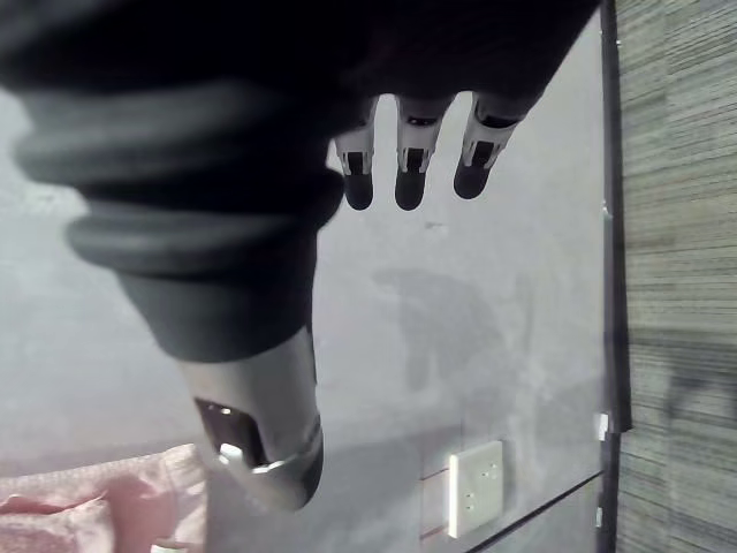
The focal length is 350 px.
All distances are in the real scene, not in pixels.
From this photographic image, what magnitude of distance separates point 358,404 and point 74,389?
0.19 m

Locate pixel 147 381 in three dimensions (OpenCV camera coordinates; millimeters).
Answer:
(-125, 55, 206)

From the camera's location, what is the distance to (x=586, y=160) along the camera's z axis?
534mm

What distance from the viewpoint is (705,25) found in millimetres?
492

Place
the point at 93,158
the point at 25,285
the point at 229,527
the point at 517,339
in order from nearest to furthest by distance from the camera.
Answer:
the point at 93,158, the point at 25,285, the point at 229,527, the point at 517,339

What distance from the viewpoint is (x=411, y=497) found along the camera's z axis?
32.5 cm

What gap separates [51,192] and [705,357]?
0.74m

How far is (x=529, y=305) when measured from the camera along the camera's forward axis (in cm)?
44.0

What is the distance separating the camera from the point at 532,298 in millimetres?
445

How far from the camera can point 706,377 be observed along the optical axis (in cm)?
48.7

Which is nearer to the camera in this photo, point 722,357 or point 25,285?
point 25,285

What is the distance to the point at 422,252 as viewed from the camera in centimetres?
33.6

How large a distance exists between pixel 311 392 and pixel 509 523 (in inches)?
18.46

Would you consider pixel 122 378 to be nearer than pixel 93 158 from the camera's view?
No

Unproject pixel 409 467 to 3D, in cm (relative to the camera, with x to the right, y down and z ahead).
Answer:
(4.7, 16.6, 32.4)

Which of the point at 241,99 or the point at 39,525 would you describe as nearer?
the point at 241,99

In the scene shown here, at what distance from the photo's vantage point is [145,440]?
20.5cm

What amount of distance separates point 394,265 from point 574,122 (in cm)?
41.6

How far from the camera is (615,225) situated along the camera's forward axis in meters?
0.58

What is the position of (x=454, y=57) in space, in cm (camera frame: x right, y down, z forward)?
(1.7, -4.1, 6.0)

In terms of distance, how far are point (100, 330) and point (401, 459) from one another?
25.9 centimetres

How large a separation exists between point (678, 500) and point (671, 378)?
0.592ft

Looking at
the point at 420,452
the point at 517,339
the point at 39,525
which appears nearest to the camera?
the point at 39,525
